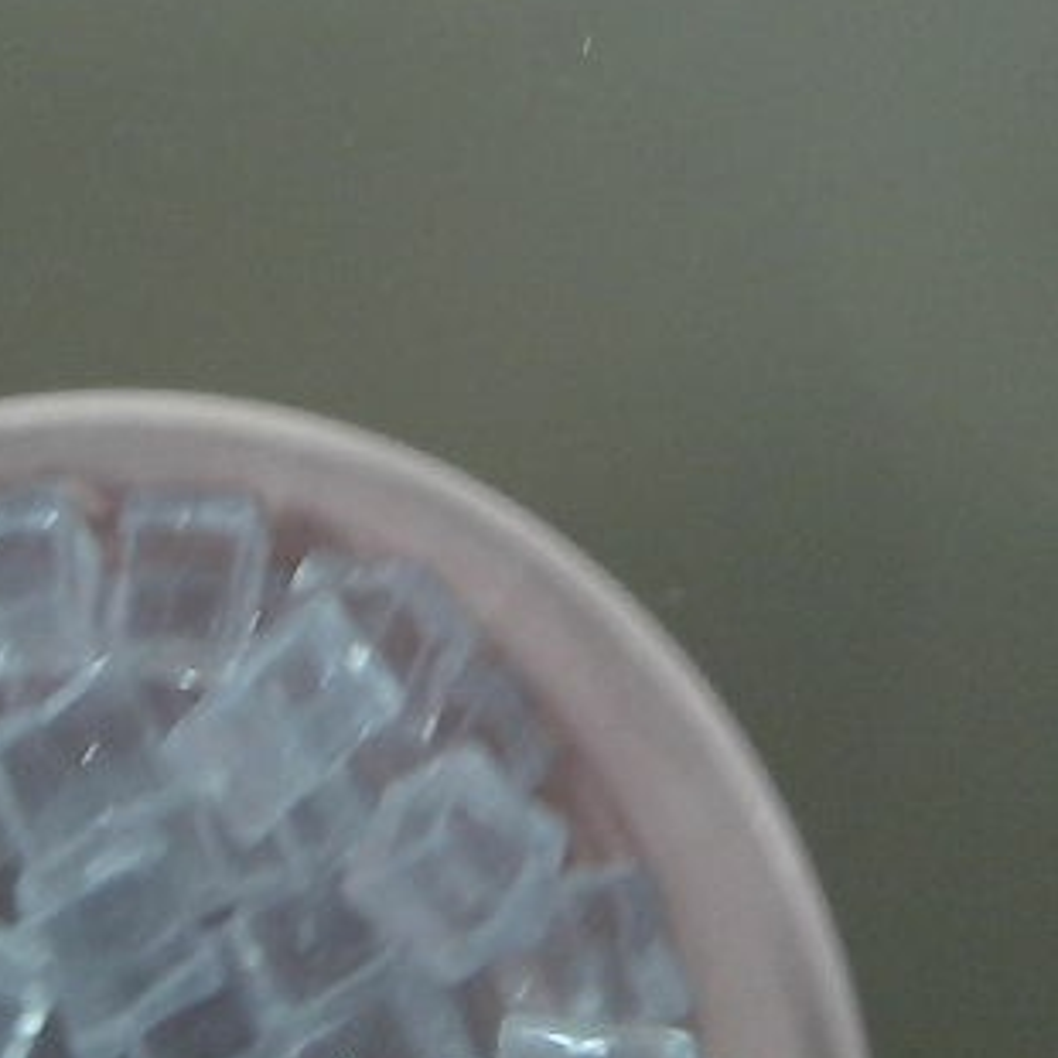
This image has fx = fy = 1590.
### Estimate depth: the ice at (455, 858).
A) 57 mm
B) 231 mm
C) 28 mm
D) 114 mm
B

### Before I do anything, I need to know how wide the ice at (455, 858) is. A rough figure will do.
29 mm

